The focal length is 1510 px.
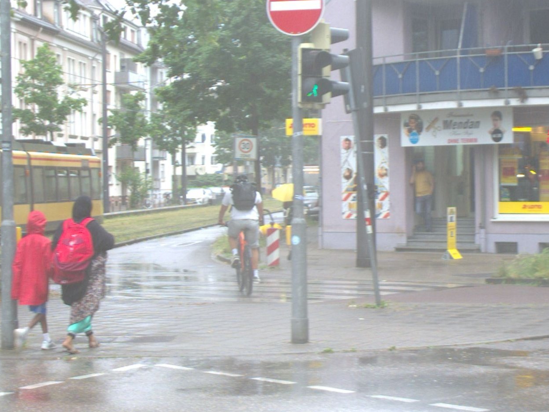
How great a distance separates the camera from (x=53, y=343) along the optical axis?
622 inches

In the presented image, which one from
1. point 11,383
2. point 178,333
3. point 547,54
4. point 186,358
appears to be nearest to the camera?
point 11,383

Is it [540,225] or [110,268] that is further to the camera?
[540,225]

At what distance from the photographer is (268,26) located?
1513cm

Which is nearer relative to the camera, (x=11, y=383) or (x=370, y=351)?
(x=11, y=383)

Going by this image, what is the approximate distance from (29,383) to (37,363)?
1.97 ft

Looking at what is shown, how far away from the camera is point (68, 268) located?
14.5m

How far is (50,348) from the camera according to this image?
588 inches

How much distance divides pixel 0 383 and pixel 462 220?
21085mm

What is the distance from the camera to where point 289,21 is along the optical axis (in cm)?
1514

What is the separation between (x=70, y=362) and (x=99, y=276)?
2.90 ft

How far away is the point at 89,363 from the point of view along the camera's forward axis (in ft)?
48.7

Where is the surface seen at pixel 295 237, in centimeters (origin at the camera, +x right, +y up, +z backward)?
(41, -62, -3010)

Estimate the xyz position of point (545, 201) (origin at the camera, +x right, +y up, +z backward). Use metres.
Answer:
(6.09, 0.10, -34.20)

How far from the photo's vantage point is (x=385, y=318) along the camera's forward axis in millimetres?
17701

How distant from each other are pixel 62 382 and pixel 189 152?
3682mm

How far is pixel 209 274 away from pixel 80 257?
4.62 ft

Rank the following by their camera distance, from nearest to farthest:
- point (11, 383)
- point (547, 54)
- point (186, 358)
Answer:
point (11, 383) → point (186, 358) → point (547, 54)

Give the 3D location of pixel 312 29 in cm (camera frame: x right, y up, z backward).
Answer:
(38, 174, -1511)

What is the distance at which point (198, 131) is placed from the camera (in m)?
15.2

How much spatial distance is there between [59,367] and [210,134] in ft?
9.03

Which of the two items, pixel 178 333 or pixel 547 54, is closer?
pixel 178 333

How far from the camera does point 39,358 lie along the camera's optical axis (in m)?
14.4
